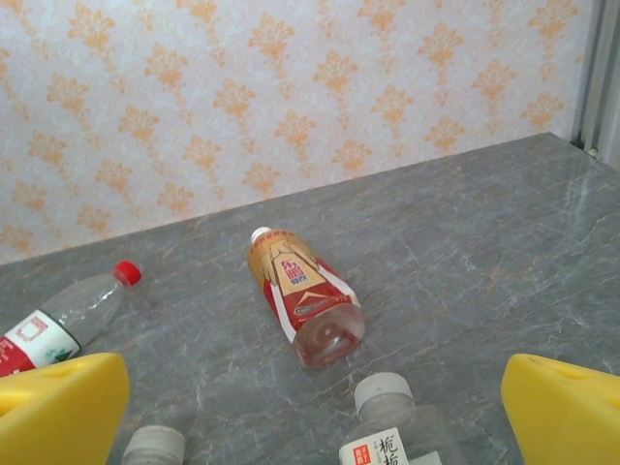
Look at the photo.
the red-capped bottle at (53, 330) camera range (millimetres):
379
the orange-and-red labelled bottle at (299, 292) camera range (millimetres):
324
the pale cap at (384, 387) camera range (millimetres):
255
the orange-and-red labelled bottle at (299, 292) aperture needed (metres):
0.064
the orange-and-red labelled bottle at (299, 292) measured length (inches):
5.8
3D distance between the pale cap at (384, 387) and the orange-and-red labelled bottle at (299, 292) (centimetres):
10.6
